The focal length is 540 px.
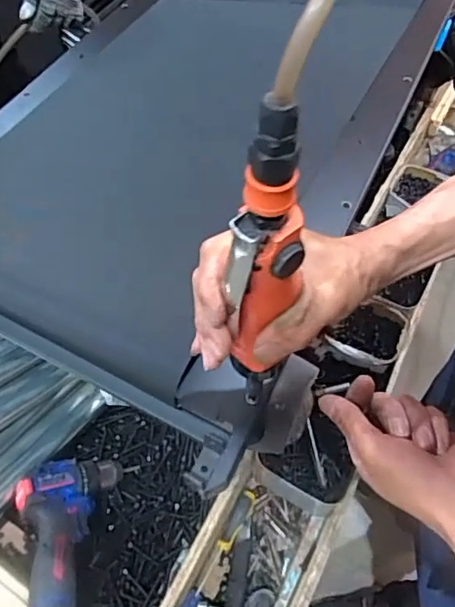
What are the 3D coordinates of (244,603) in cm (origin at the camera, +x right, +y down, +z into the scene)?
(1.8, 37.0, 73.4)

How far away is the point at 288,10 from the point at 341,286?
2.222 feet

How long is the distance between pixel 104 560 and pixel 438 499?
498 millimetres

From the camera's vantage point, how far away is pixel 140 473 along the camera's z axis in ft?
2.648

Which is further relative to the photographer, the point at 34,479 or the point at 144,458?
the point at 144,458

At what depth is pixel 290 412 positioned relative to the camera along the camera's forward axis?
0.547 m

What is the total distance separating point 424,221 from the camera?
39.3 centimetres

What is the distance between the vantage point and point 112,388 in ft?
1.768

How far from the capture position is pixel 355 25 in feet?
2.849

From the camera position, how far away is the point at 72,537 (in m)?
0.708

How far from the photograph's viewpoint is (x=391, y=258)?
385 millimetres

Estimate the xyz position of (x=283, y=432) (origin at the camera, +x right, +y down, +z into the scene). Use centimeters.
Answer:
(5.3, 12.2, 55.4)

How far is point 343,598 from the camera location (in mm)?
1231

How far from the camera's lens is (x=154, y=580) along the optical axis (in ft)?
2.384

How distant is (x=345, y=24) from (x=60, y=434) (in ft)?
2.597

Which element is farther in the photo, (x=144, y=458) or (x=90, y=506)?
(x=144, y=458)

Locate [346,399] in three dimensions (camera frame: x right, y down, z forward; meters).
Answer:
(0.096, 0.075, 0.465)

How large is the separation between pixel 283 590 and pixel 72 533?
275 mm

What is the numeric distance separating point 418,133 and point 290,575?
823 millimetres

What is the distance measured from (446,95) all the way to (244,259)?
1.041 meters
